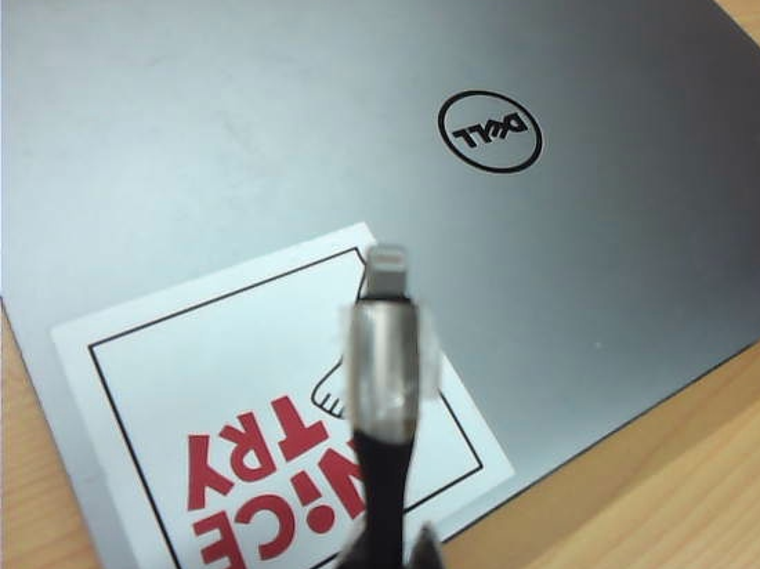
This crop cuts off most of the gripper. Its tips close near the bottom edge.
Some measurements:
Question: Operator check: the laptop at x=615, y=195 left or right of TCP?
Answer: right

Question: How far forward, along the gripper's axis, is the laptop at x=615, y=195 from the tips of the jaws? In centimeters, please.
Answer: 16 centimeters

